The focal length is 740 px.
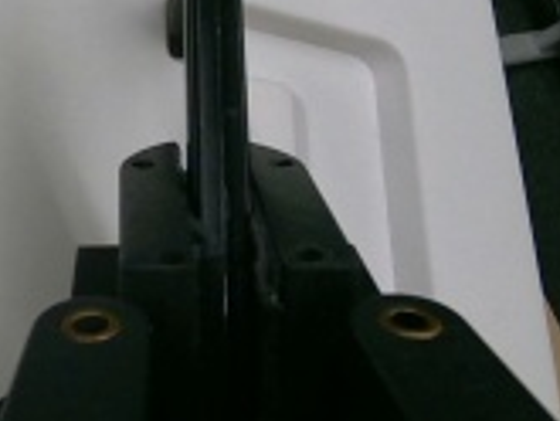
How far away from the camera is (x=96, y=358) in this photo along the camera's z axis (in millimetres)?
65

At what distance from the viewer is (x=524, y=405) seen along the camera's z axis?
0.210 ft

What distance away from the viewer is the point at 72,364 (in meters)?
0.064

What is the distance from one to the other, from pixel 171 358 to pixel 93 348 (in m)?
0.014

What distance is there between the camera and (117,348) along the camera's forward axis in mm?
67

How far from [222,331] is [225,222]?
1.3 cm

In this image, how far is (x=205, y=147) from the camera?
0.094 metres

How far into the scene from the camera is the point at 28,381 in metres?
0.061

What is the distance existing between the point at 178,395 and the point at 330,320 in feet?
0.058

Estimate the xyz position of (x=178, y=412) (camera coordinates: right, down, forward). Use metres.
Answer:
(-0.011, 0.021, 0.079)

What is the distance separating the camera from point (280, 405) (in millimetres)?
80

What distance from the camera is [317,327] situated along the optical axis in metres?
0.079

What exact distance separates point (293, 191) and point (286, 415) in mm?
28

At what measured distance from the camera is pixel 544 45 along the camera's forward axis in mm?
1691

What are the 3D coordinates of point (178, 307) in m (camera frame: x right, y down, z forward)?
(-0.011, 0.010, 0.077)

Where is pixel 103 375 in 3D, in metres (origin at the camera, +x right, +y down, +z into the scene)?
(-0.015, 0.014, 0.063)
